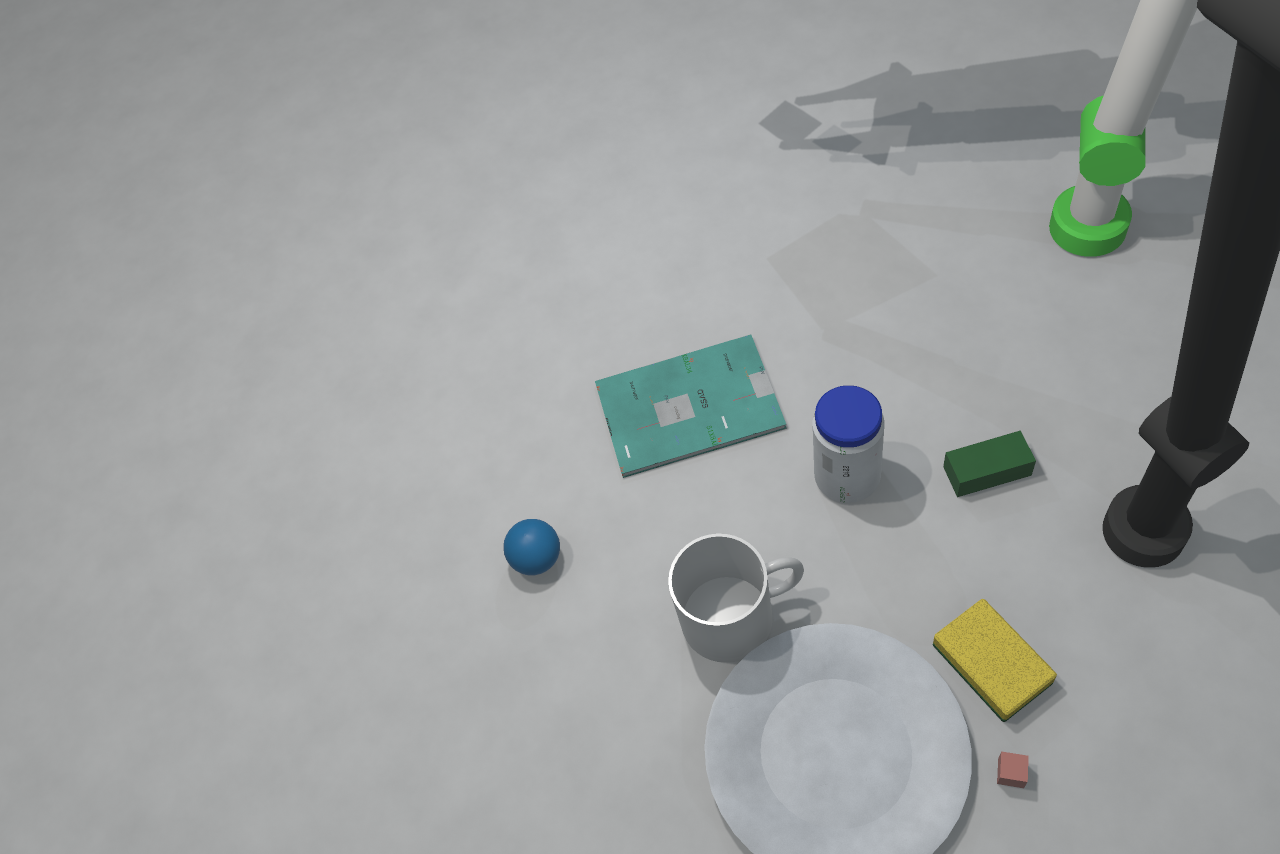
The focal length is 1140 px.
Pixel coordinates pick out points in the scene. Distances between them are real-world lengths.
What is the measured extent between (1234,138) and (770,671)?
2.085 ft

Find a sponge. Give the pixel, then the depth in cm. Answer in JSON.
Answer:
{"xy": [994, 660], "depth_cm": 102.2}

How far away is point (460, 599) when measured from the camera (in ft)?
3.798

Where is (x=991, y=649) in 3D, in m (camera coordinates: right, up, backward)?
(0.316, -0.200, -1.027)

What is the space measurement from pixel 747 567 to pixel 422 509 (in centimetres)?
36.4

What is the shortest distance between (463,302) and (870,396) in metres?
0.530

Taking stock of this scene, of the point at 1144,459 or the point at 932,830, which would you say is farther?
the point at 1144,459

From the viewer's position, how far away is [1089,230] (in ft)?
4.051

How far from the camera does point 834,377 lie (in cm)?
122.8

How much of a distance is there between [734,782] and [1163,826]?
359 mm

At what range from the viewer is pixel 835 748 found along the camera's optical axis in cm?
102.3

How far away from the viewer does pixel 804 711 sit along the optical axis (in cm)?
104.4

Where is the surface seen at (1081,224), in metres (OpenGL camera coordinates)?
(0.480, 0.220, -1.240)

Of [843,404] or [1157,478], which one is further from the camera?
[843,404]

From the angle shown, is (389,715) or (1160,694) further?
(389,715)

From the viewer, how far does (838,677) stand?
1.055 meters

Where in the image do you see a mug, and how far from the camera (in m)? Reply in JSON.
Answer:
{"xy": [726, 594], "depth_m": 1.114}

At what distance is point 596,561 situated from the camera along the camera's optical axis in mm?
1157

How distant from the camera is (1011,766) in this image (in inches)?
38.41
